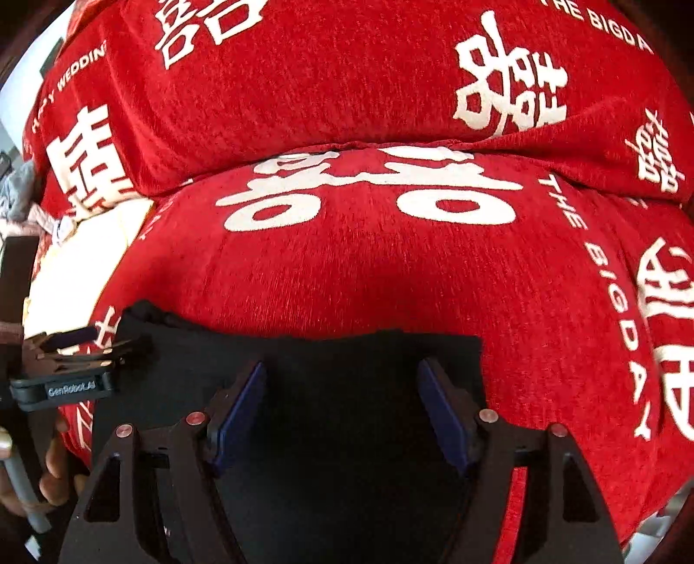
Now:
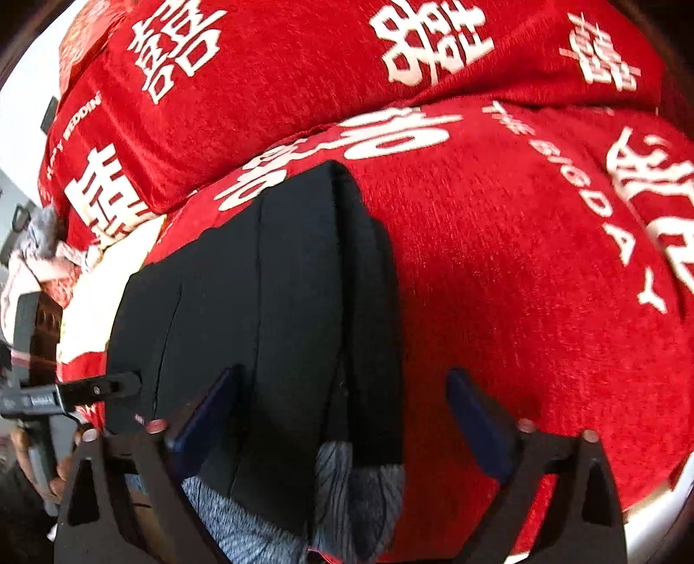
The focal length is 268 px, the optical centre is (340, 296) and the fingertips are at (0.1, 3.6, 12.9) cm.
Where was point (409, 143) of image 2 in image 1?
[474, 212]
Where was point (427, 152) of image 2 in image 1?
[495, 234]
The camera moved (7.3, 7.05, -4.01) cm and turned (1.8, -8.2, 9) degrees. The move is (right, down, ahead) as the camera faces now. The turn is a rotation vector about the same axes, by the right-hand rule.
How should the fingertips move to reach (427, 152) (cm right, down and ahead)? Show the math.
In image 1: (495, 234)
Lens distortion: too large to triangulate
Depth: about 22.7 cm
Right of the camera: about 8.5 cm
Down from the camera: about -14.1 cm
Offset = (right, down, depth) - fingertips = (8.5, -14.1, 22.7) - (0.1, 3.6, 12.9) = (8.4, -17.7, 9.8) cm
Between the fingers? no
